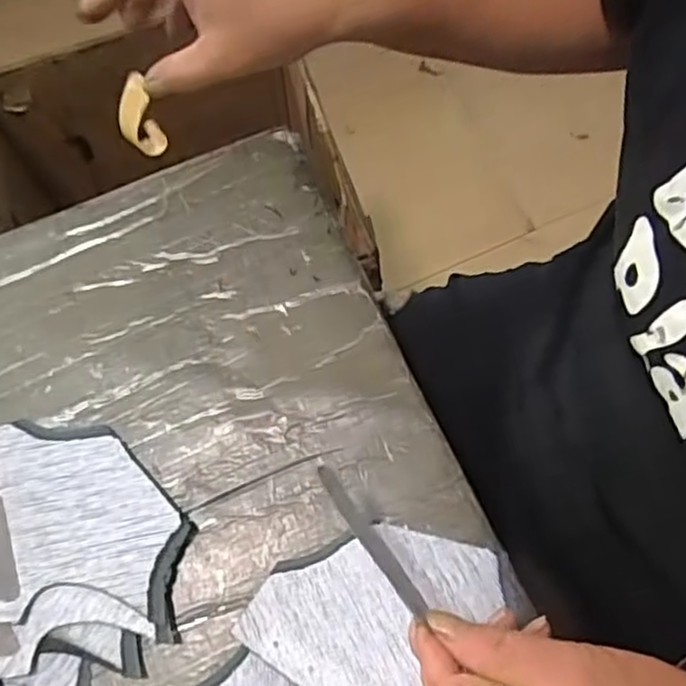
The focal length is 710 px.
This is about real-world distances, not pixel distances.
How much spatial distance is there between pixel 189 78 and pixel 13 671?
0.32 m

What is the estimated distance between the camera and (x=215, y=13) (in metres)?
0.37

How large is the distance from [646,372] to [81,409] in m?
0.29

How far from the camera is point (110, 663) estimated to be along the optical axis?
346 mm

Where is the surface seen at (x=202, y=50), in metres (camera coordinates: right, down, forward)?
(-0.075, -0.155, 0.387)

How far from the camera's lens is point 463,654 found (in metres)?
0.28

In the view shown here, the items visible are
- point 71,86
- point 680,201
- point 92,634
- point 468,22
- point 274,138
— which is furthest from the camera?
point 71,86

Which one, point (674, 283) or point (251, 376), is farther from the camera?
point (251, 376)

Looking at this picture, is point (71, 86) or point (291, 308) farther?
point (71, 86)

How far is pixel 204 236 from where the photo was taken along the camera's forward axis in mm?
430

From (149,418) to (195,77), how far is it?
0.19m

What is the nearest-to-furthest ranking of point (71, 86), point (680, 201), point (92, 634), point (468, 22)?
point (680, 201) < point (92, 634) < point (468, 22) < point (71, 86)

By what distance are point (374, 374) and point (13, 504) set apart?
0.20 metres

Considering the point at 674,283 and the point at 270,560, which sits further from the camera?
the point at 270,560

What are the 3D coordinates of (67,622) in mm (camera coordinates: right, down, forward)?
(-139, 141, 352)

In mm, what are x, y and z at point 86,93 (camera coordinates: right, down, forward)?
(-257, -250, 723)

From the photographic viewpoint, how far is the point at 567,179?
1.38 metres

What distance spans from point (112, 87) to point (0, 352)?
16.35 inches

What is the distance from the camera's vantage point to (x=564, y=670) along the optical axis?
26.2 centimetres

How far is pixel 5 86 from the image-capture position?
2.223 ft

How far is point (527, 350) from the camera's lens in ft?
1.42

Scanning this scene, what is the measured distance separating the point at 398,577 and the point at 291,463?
0.11m

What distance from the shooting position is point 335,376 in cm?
39.9
